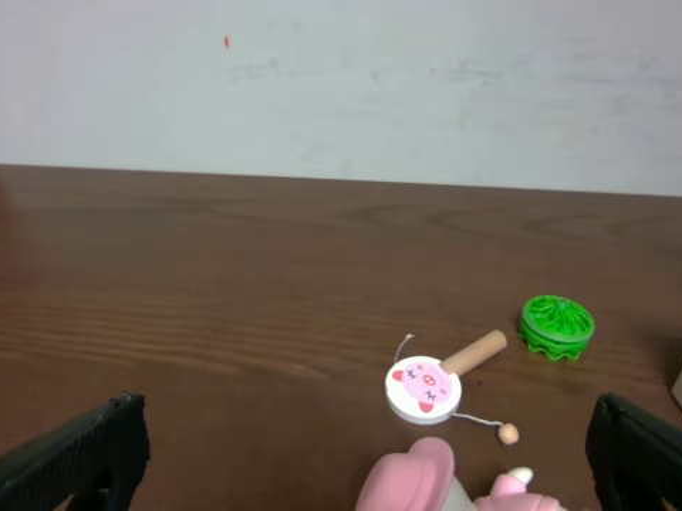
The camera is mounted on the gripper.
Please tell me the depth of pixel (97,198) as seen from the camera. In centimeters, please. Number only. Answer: 57
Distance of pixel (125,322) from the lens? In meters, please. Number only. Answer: 0.37
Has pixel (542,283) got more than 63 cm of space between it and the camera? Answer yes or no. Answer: no
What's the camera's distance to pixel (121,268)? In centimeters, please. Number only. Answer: 44
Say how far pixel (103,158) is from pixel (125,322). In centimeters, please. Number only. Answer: 36
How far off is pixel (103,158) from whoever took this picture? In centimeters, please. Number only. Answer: 64
